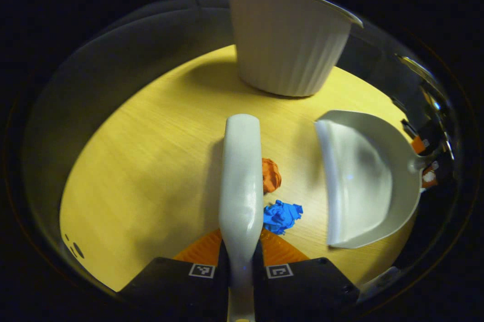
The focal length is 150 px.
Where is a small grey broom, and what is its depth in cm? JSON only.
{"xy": [241, 178], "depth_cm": 11.7}
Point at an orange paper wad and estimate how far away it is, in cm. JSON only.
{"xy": [271, 175], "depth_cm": 15.0}
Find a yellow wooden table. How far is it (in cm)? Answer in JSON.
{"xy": [139, 169], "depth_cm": 18.0}
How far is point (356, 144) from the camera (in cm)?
17.8
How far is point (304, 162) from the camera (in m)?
0.174
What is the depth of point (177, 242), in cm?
14.1
